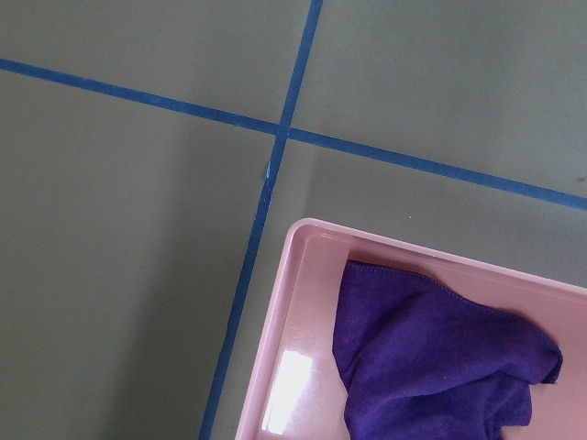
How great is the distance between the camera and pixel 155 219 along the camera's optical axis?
391mm

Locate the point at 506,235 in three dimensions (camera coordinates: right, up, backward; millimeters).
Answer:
(185, -14, -371)

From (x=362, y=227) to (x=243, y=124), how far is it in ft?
0.470

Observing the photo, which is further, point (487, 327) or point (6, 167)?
point (6, 167)

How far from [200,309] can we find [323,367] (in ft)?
0.400

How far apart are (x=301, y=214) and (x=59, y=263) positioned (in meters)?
0.231

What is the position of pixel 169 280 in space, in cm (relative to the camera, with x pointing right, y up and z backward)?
(-11.5, -5.6, -38.9)

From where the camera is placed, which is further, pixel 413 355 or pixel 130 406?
pixel 130 406

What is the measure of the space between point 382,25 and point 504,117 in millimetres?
136

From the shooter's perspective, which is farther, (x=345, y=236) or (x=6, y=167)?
(x=6, y=167)

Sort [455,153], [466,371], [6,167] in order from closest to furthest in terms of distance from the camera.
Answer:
[466,371] → [455,153] → [6,167]

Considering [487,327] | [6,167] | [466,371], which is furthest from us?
[6,167]

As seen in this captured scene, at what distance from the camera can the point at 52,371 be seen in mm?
395

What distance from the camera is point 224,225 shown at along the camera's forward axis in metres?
0.387

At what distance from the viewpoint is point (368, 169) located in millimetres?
379

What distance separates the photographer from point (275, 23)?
1.267ft

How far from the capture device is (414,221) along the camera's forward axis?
376 mm

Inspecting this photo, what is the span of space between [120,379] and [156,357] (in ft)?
0.130

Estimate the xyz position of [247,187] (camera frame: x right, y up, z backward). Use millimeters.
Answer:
(-43, 28, -386)

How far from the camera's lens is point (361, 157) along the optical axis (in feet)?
1.246

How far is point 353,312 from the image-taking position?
36.2 centimetres

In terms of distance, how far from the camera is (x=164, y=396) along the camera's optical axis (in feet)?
1.273

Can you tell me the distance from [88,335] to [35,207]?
0.130m
